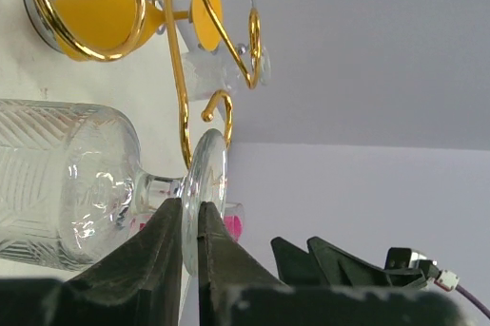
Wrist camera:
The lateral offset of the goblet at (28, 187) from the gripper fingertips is 55 millimeters to the left.
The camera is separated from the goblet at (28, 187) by 138 millimeters.
